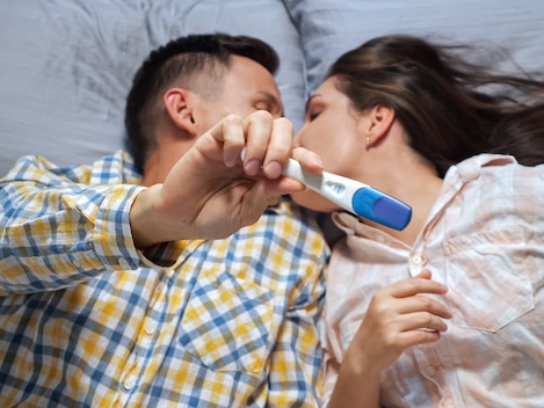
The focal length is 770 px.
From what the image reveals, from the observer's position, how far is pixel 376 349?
3.35 ft

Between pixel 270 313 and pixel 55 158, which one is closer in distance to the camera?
pixel 270 313

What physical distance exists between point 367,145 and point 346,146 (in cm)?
4

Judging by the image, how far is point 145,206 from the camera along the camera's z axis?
2.96ft

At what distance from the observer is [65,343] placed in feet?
3.63

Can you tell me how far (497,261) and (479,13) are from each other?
63cm

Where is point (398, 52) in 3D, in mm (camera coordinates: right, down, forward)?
(226, -270, 1360)

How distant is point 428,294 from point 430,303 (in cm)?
7

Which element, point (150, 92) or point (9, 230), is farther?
point (150, 92)

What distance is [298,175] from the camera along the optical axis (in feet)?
2.64

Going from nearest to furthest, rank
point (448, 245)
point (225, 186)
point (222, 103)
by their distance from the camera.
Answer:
point (225, 186) < point (448, 245) < point (222, 103)

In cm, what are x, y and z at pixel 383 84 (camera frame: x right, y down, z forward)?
(19, -20, 130)

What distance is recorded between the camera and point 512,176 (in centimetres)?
110

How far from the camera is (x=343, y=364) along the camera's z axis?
42.6 inches

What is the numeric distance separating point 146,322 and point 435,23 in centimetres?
83

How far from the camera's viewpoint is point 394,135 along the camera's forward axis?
4.18 ft

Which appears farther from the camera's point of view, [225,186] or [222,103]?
[222,103]

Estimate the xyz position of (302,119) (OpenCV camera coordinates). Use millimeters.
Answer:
(59, -166, 1506)

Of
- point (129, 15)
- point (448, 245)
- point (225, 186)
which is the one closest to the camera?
point (225, 186)

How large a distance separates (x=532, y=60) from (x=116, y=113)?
2.63 ft

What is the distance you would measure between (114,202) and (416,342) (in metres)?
0.43

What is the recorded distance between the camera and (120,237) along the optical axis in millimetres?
920

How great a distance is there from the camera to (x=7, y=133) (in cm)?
138
